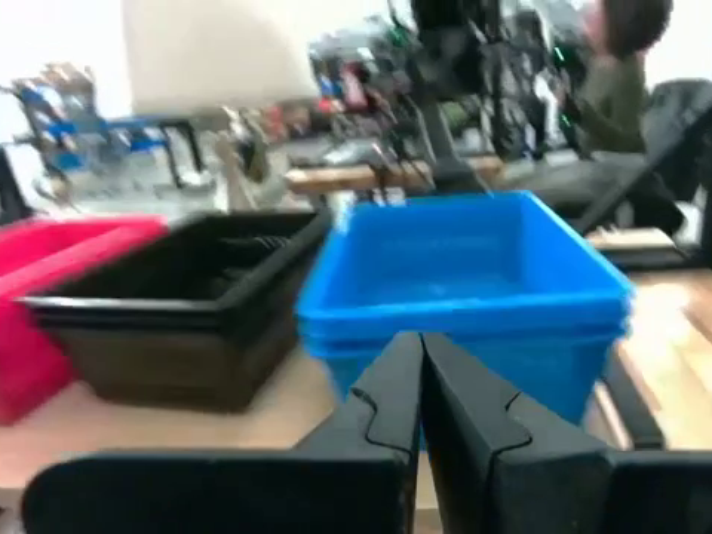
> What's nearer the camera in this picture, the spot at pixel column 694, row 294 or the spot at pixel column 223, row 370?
the spot at pixel column 223, row 370
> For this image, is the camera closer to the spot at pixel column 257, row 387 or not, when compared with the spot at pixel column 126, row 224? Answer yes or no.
yes
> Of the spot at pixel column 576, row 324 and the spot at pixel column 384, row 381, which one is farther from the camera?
the spot at pixel column 576, row 324
